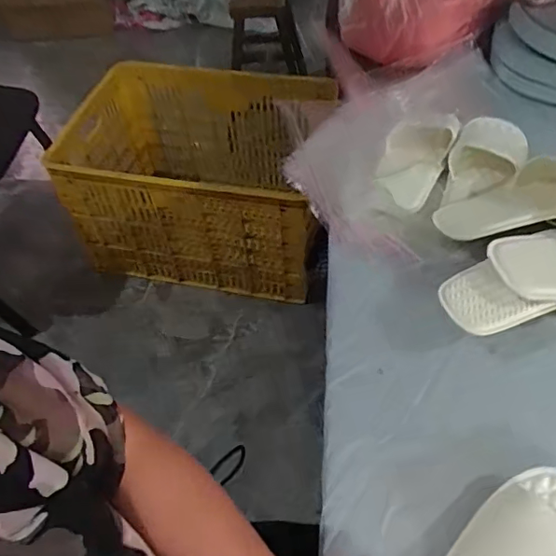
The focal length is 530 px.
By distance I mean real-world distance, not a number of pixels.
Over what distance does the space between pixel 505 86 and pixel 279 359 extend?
781 millimetres

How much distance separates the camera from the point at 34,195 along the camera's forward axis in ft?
5.75

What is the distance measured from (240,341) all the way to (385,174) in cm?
78.4

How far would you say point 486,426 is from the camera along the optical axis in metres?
0.51

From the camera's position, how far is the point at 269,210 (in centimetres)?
119.2

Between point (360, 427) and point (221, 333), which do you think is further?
point (221, 333)

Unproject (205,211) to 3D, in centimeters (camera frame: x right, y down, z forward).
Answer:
(-17.2, -15.8, 124.8)

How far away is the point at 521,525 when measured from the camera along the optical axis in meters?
0.44

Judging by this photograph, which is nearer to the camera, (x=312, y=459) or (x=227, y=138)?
(x=312, y=459)

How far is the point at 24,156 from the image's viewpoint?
1.75 metres

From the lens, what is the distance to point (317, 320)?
52.45 inches

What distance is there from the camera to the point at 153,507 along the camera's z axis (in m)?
0.40

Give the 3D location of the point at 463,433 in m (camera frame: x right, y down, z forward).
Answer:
(0.178, 0.150, 0.506)

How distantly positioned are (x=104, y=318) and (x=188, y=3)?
1.51 meters

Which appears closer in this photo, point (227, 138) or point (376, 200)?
point (376, 200)

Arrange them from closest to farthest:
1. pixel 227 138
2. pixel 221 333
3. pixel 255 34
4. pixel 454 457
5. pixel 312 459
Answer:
pixel 454 457 < pixel 312 459 < pixel 221 333 < pixel 227 138 < pixel 255 34

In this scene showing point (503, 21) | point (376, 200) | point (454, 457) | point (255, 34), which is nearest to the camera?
point (454, 457)

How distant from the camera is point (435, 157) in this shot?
2.367 ft

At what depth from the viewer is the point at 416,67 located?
883 mm

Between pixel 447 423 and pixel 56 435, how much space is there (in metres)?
0.36

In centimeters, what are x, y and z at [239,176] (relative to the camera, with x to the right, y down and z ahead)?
(-13.3, -34.7, 180.0)

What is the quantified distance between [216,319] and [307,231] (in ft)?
1.18

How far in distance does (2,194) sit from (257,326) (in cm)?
102.4
